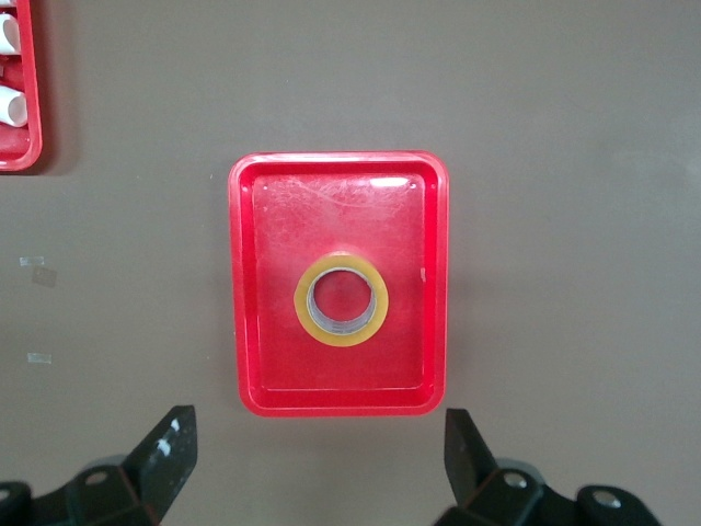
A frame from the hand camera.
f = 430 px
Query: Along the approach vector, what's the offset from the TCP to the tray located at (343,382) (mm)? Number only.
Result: 392
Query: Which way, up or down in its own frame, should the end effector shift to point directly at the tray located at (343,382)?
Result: down
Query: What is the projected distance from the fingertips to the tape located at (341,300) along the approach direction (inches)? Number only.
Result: 15.4
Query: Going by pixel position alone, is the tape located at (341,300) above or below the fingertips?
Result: above
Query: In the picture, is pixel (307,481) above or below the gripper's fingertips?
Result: below
